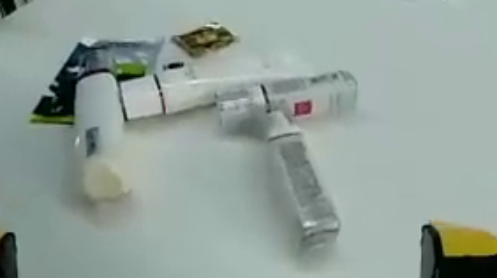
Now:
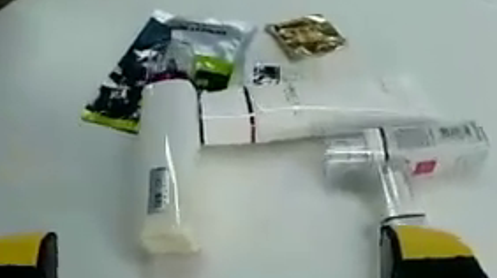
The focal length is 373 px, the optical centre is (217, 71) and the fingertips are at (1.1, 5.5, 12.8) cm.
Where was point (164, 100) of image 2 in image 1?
[92, 87]
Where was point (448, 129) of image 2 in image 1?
[317, 77]
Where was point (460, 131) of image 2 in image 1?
[328, 77]
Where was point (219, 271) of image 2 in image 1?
[147, 205]
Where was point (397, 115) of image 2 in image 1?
[277, 77]
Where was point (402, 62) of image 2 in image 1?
[286, 45]
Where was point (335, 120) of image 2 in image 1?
[226, 86]
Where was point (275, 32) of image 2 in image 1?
[180, 40]
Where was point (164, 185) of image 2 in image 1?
[97, 138]
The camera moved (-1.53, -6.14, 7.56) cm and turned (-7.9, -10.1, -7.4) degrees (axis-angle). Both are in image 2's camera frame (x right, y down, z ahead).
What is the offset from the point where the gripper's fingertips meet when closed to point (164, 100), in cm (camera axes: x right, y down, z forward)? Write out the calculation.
In image 1: (92, 87)
Lens distortion: small
Without the rotation = (92, 87) rotated by (7.9, 10.1, 7.4) degrees = (163, 24)
Disparity in y = 24 − 100 = -76 px
Pixels from centre = 24 − 71 = -47 px
Depth = (focal length × move down − pixels from centre × move ahead) ÷ disparity = (373 × (-6.14) − (-47) × 7.56) ÷ (-76) = (-2290.22 − (-355.32)) ÷ (-76) = -1934.9 ÷ (-76) = 25.5 cm
Right of the camera = (x − centre x) × depth ÷ focal length = (164 − 217) × 25.5 ÷ 373 = -3.6 cm
Down from the camera = (y − centre y) × depth ÷ focal length = (100 − 71) × 25.5 ÷ 373 = 2.0 cm
Offset = (right, down, depth) − fingertips = (-3.6, 2.0, 25.5) − (1.1, 5.5, 12.8) = (-4.7, -3.5, 12.7) cm
Between the fingers? no
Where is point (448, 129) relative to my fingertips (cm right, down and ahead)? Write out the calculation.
In image 1: (317, 77)
Lens distortion: too large to triangulate
Estimated depth ≈ 21.7 cm
Right of the camera ≈ 15.7 cm
Down from the camera ≈ 3.9 cm
Offset = (right, down, depth) − fingertips = (15.7, 3.9, 21.7) − (1.1, 5.5, 12.8) = (14.6, -1.6, 8.9) cm
Between the fingers? no
